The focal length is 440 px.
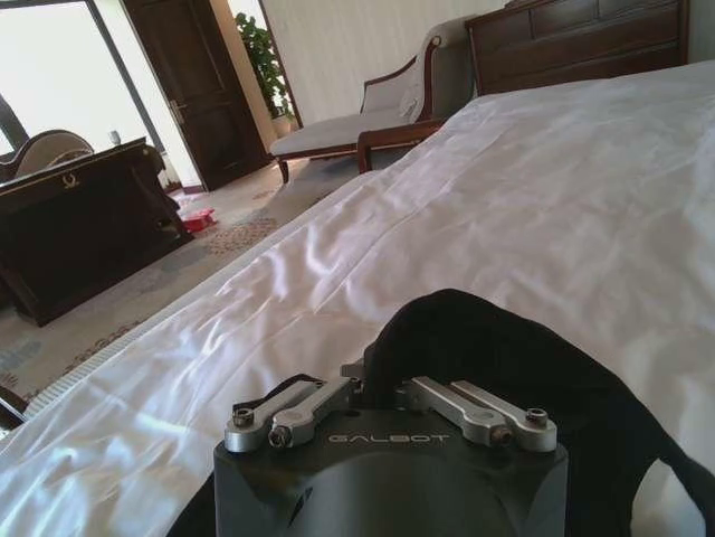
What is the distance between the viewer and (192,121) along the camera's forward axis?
463.2cm

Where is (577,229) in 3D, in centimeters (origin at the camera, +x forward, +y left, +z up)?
(56.3, -29.1, 5.5)

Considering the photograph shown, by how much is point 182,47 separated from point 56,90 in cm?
129.9

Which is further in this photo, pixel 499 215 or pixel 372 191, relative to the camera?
pixel 372 191

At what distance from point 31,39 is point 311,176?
2.968m

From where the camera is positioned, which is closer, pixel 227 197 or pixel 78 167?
pixel 78 167

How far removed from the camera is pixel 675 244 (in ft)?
1.578

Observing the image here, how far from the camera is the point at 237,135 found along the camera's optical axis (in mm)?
5021

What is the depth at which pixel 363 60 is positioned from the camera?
3868 millimetres

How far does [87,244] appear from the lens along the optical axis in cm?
294.1

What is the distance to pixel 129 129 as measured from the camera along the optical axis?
480.4 centimetres

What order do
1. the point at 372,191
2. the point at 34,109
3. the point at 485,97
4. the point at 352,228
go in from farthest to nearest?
the point at 34,109 → the point at 485,97 → the point at 372,191 → the point at 352,228

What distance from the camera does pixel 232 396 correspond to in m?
0.463

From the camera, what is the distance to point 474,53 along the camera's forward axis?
2860mm

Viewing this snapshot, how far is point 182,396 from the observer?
505 millimetres

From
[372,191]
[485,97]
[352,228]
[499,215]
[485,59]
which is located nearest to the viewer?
[499,215]

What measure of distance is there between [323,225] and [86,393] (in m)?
0.488

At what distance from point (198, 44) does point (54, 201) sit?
2.725 metres

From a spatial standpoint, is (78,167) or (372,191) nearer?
(372,191)

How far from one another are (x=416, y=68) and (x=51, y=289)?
114.55 inches

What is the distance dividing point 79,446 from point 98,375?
5.10 inches

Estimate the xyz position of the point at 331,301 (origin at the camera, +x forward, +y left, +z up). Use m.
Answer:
(0.589, 0.028, -0.039)

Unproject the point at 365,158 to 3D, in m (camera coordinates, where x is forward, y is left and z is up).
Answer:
(1.895, -0.059, 0.495)
